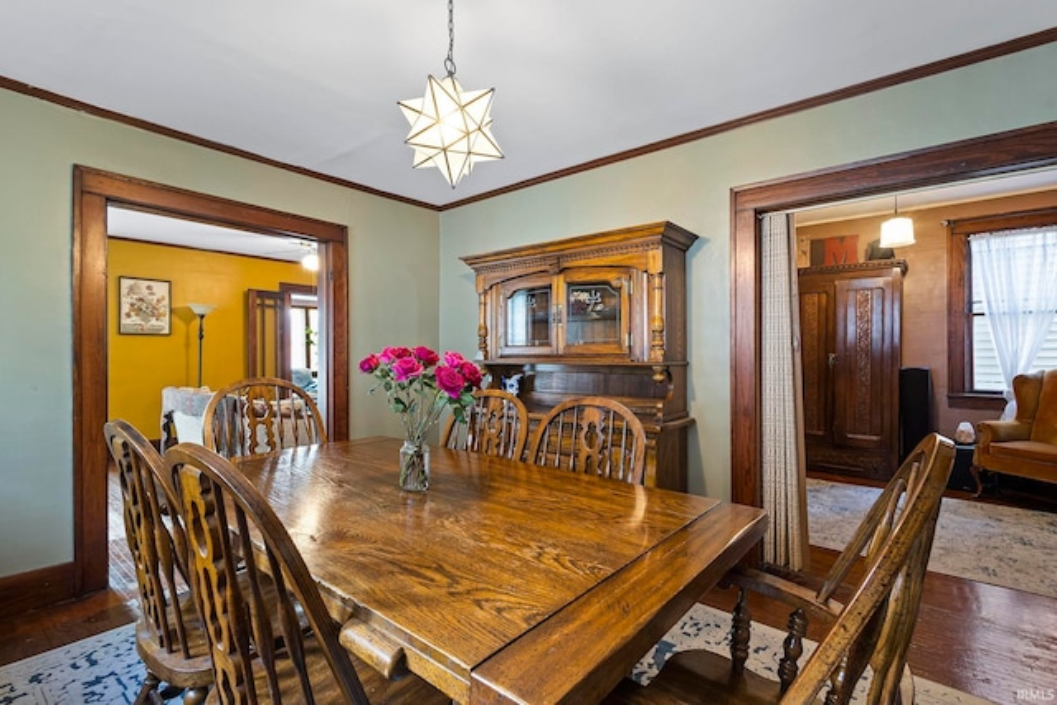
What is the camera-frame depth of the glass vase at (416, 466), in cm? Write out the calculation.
Edge pixels: (415, 443), (414, 492)
Physical size across the line of sight ≈ 14.9 cm
Size in the image = √((415 - 414)² + (492 - 443)²) = 49 px
Focal length ≈ 520 px
Depth = focal length × physical size / size in the image = 520 × 14.9 / 49 = 158.1 cm
